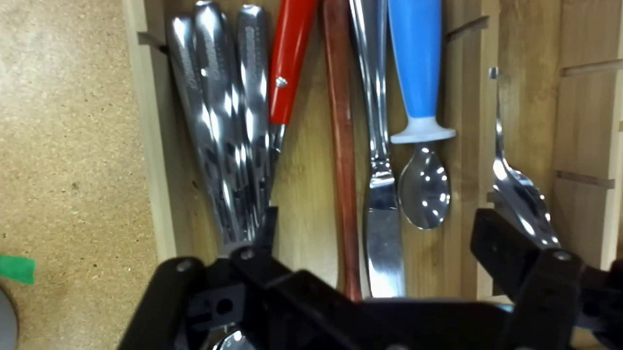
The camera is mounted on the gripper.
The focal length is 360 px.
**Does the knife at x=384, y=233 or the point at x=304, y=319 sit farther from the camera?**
knife at x=384, y=233

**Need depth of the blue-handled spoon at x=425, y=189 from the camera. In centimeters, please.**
17.1

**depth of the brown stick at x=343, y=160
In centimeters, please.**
17.1

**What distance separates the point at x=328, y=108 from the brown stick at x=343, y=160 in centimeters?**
2.8

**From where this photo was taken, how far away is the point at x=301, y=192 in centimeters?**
18.2

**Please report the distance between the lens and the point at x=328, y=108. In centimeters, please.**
17.7

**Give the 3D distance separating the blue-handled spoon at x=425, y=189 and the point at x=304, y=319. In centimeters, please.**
10.8

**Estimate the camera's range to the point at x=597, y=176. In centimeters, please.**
16.7

